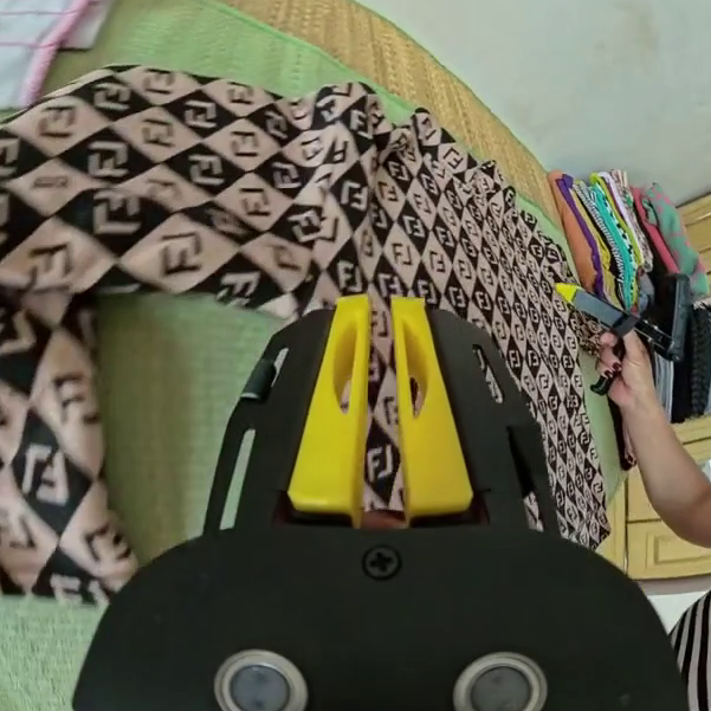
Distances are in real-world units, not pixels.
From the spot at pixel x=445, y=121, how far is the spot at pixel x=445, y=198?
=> 22.0 centimeters
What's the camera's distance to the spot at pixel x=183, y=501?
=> 16.9 centimeters
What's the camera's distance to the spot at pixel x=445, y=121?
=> 46.7 centimeters
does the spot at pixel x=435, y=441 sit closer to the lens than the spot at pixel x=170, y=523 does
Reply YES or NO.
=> YES
